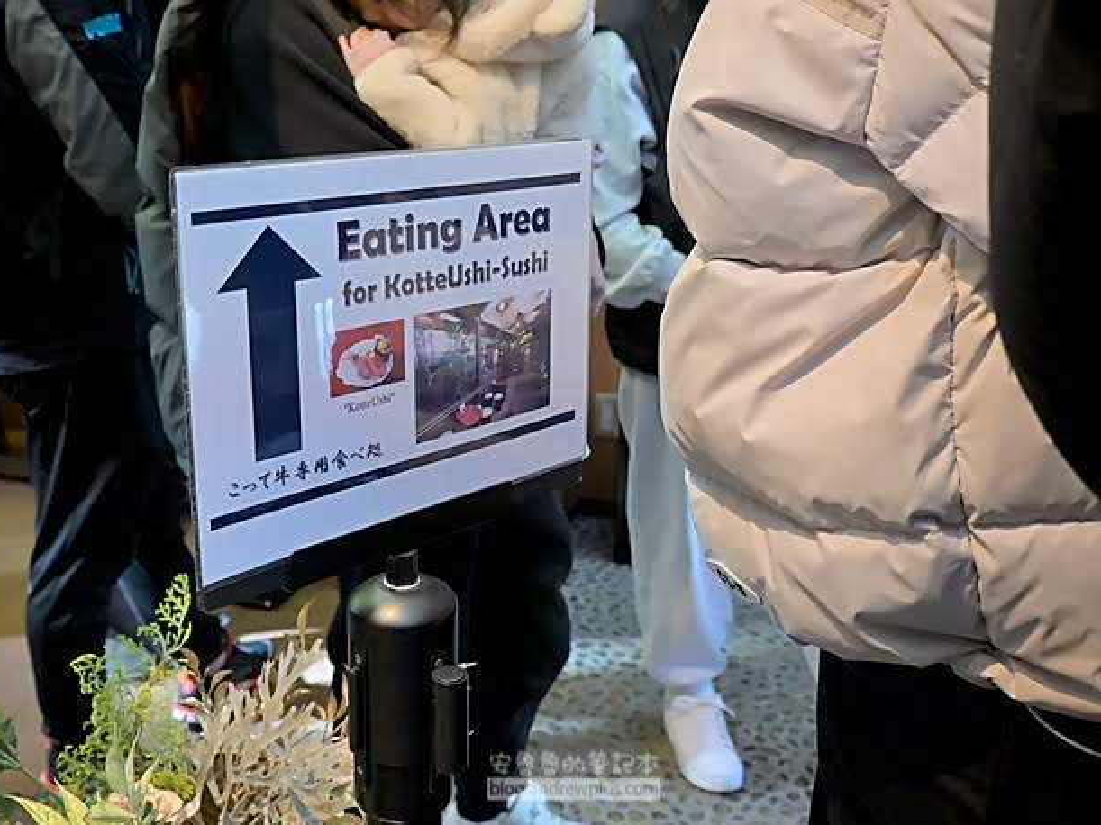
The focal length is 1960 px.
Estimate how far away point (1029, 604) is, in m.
1.40
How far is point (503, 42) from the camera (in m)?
2.03
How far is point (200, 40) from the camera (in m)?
2.04
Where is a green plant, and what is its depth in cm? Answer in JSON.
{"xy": [143, 806], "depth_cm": 159.6}
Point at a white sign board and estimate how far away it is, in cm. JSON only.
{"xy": [379, 339], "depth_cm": 145.4}
